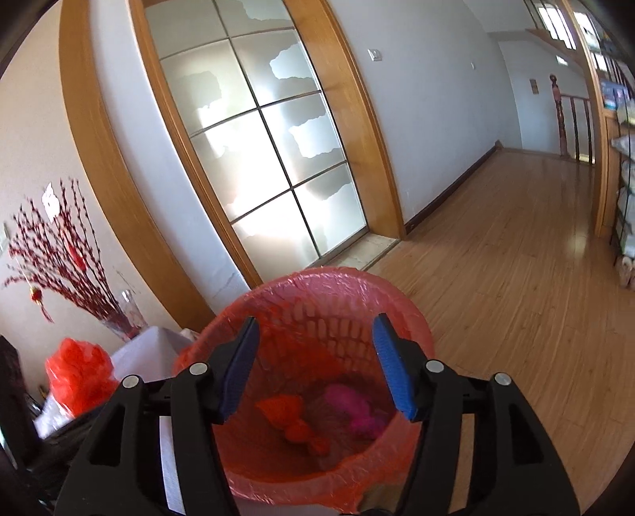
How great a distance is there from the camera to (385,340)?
0.095 m

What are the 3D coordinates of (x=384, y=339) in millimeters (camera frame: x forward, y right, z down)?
(98, 28, 34)

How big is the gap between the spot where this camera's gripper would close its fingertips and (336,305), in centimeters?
21.5

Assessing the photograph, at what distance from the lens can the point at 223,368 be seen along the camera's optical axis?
7.5cm

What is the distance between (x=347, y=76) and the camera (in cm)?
108.1

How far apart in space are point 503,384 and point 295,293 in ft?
1.000

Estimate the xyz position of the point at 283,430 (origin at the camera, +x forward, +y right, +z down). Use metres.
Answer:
(0.305, -0.052, 0.263)

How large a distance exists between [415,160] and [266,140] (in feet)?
3.306

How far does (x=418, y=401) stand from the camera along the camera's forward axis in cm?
6.2

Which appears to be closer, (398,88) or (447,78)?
(398,88)

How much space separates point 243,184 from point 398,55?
55.00 inches

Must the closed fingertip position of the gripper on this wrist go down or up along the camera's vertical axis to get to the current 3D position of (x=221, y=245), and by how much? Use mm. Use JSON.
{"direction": "up", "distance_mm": 86}

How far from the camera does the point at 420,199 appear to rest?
1643 mm

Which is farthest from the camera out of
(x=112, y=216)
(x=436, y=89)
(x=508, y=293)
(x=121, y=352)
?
(x=436, y=89)

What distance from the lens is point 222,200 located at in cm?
117.2

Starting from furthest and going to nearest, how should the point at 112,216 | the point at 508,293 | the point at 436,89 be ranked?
the point at 436,89 > the point at 508,293 > the point at 112,216

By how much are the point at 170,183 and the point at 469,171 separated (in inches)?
100.00

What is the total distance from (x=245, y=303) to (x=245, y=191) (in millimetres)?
1027

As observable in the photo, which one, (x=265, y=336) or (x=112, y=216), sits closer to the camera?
(x=265, y=336)

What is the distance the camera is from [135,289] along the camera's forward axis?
77.2 centimetres

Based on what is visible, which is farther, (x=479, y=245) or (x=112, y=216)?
(x=479, y=245)

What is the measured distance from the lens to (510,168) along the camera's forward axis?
1935mm

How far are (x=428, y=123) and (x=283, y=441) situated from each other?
6.503ft

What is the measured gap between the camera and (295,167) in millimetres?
1361

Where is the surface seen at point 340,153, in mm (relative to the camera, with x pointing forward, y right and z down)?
(1508, 155, -691)

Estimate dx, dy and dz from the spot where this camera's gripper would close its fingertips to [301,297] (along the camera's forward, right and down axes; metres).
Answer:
(0.221, -0.024, 0.021)

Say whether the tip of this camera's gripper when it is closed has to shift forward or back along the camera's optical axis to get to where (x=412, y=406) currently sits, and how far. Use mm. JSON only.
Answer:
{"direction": "back", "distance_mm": 68}
